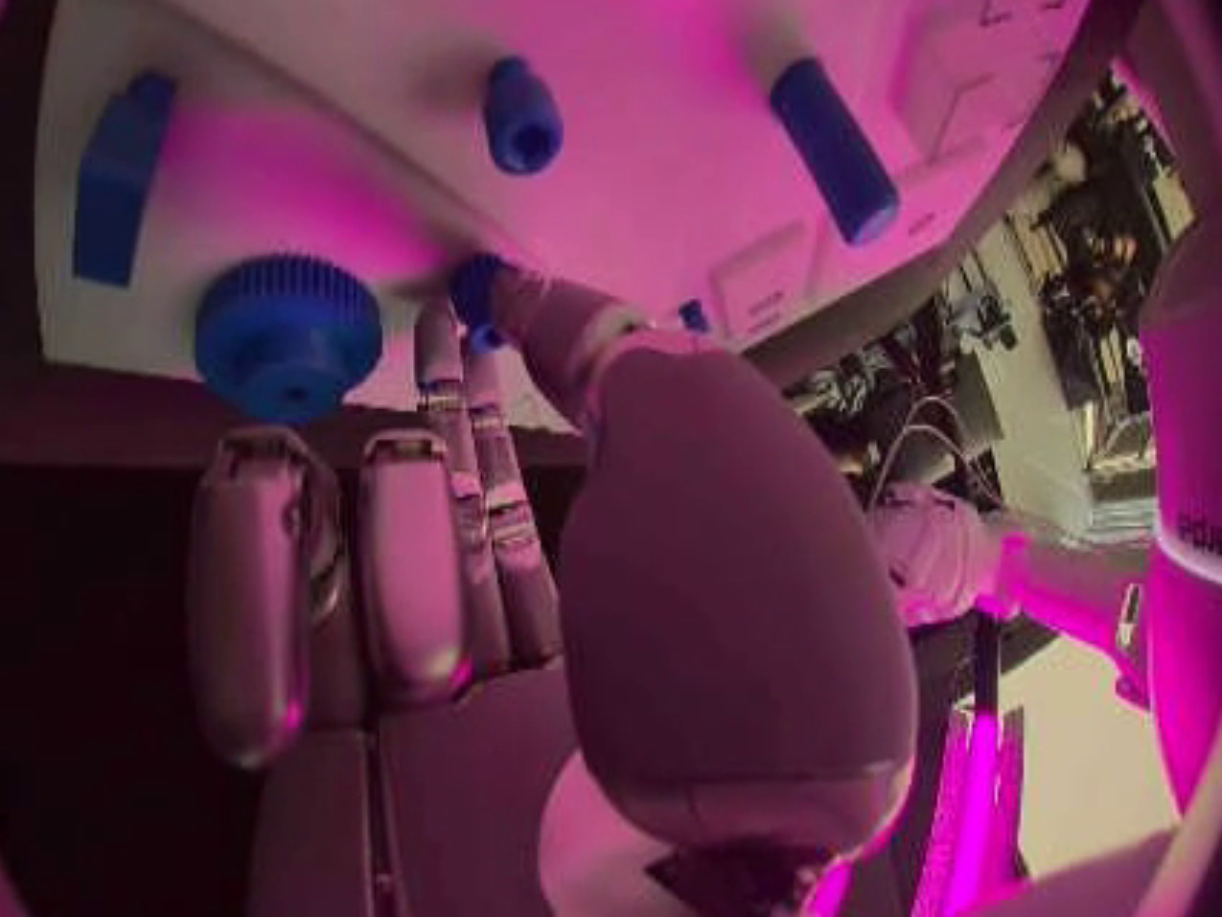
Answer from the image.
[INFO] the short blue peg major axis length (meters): 0.02
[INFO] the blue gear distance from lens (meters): 0.09
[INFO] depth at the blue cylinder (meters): 0.07
